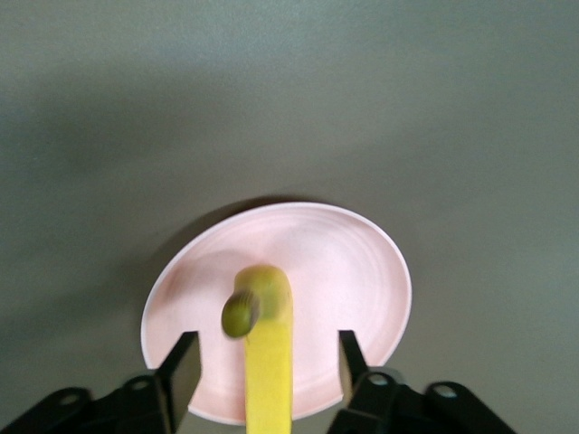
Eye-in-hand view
depth reading for pixel column 425, row 374	338 mm
pixel column 425, row 374 distance from pixel column 48, row 288	327 mm
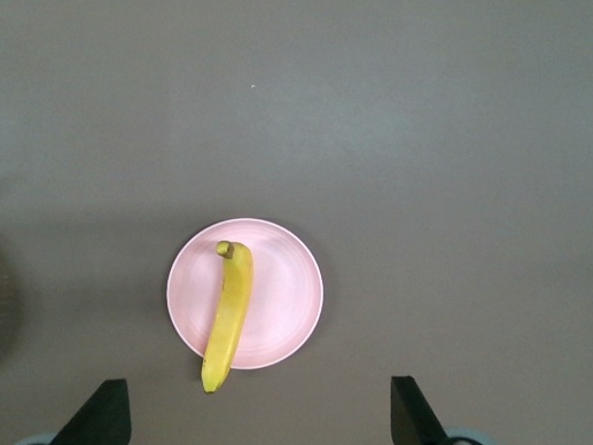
depth reading for pixel column 132, row 96	540 mm
pixel column 290, row 114 distance from pixel column 132, row 96	195 mm
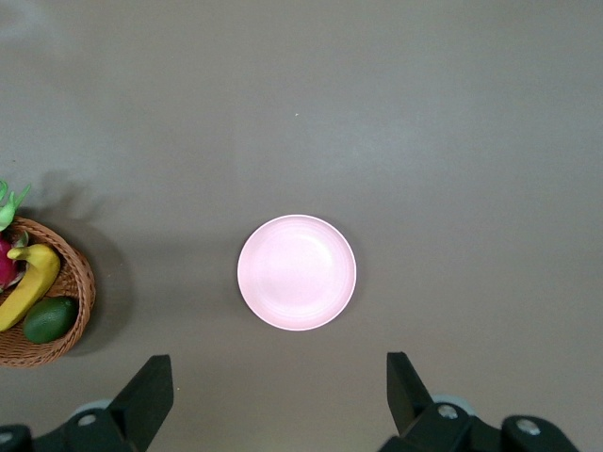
depth reading for pixel column 423, row 149	601 mm
pixel column 423, row 149 distance from pixel column 441, row 159	35 mm
